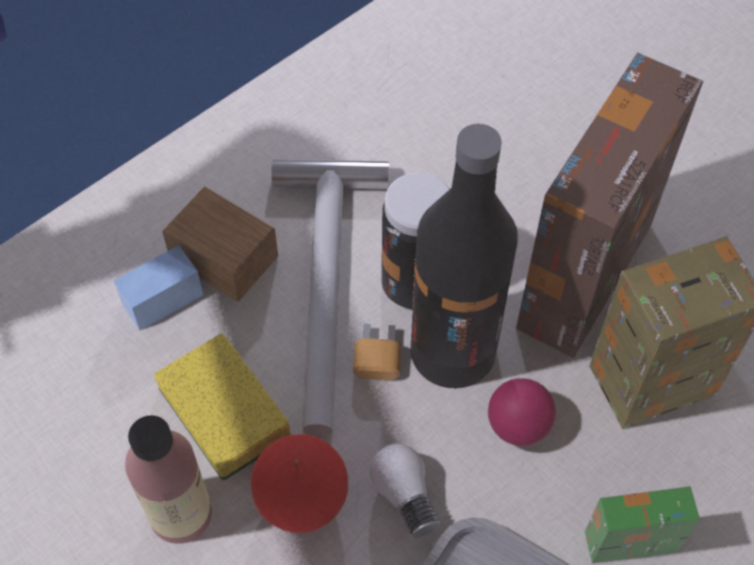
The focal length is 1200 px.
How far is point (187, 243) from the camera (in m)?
1.057
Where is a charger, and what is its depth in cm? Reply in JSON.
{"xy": [377, 356], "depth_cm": 103.2}
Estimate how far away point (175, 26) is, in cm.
219.3
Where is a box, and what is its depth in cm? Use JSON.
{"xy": [674, 330], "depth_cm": 88.6}
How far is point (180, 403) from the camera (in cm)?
100.1
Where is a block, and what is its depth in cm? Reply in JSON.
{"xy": [158, 287], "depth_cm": 104.3}
